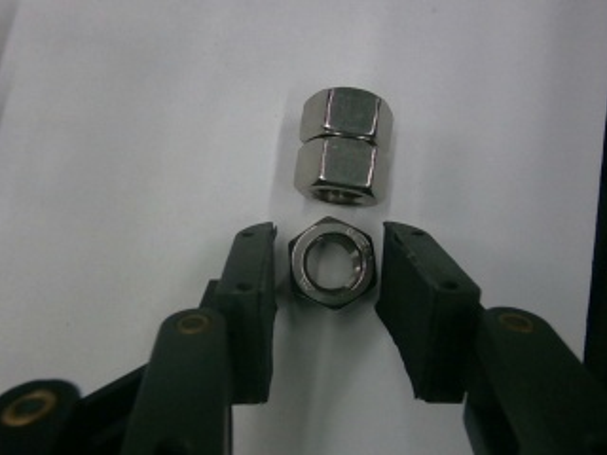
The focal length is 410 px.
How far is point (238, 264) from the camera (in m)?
0.078
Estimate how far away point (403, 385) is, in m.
0.109
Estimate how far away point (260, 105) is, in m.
0.119
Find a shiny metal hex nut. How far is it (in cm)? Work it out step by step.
Location: (342, 165)
Endpoints: (295, 165), (386, 176)
Apparent size = sqrt((386 - 295)^2 + (176 - 165)^2) = 92 px
Real size: about 2.3 cm
Distance from the camera = focal length * real size / apparent size = 410 * 2.3 / 92 = 10.2 cm
